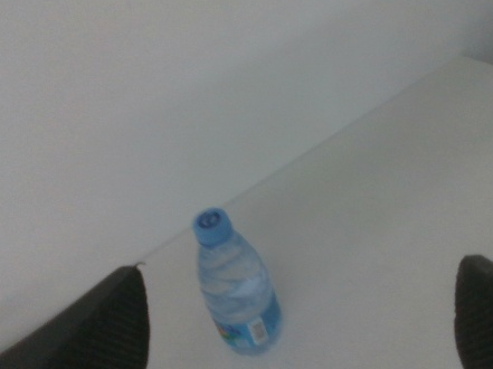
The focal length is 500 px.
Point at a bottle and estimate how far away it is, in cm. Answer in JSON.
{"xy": [235, 283], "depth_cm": 43.7}
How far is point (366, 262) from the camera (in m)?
0.557
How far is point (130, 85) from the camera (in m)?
0.524
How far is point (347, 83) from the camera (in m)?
0.711
